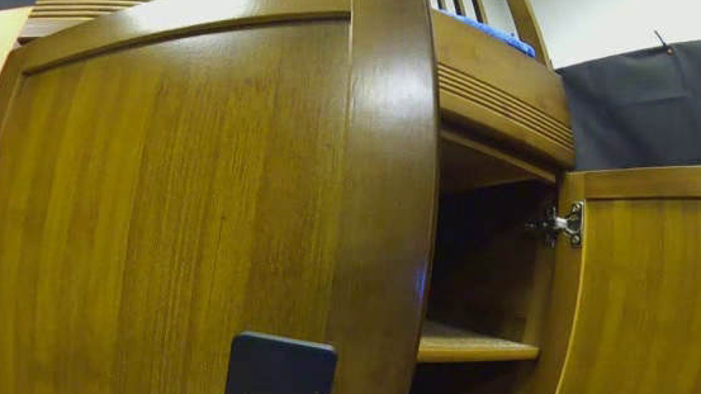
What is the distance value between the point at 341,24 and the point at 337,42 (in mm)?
11

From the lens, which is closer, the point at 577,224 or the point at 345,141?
the point at 345,141

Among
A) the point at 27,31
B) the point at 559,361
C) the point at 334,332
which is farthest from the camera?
the point at 559,361

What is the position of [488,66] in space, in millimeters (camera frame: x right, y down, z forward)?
(148, -156, 388)

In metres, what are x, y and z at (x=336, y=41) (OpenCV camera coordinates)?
(-0.002, -0.075, 0.161)

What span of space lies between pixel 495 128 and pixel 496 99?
38 millimetres

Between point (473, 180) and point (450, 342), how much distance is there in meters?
0.229

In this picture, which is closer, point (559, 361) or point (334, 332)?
point (334, 332)

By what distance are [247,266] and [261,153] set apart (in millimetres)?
51

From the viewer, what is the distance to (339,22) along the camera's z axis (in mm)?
163

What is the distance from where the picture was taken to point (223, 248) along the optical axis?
149mm

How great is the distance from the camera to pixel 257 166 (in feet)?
0.511

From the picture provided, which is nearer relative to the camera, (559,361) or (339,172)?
(339,172)

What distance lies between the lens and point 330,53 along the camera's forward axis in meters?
0.160

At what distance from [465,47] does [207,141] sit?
1.049ft

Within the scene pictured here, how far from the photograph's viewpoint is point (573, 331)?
34.6cm

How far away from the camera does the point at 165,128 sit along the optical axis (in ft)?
0.545

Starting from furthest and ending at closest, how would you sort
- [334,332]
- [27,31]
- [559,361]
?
1. [559,361]
2. [27,31]
3. [334,332]

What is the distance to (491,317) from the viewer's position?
0.462 m

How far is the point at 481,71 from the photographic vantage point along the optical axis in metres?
0.380

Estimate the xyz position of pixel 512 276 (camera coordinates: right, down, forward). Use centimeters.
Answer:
(19.6, 9.6, 44.9)

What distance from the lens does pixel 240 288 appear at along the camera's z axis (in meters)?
0.144

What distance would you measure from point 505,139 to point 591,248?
14.5 cm
